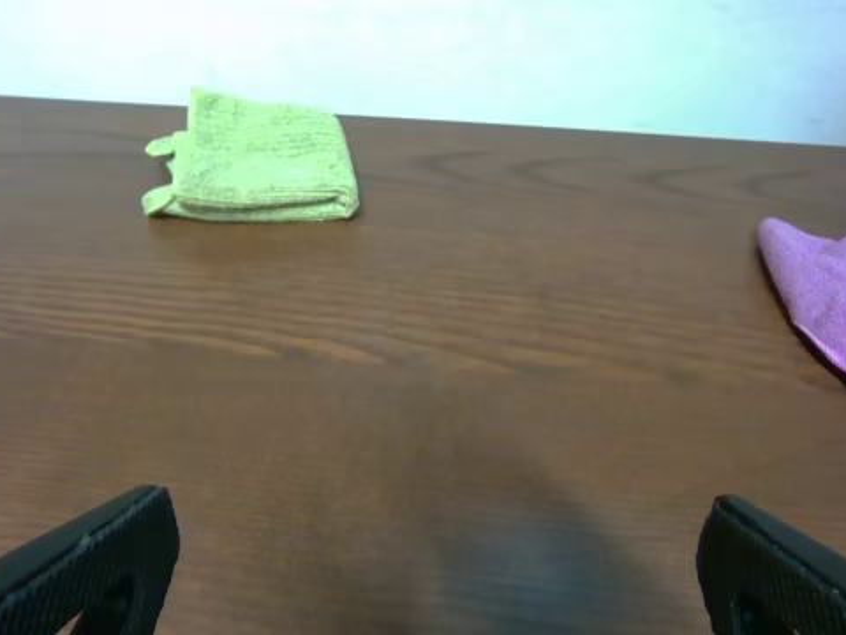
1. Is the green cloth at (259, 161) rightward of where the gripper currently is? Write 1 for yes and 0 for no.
0
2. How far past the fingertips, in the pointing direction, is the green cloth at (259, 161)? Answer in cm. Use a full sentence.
The approach-axis offset between the TCP and the green cloth at (259, 161) is 37.1 cm.
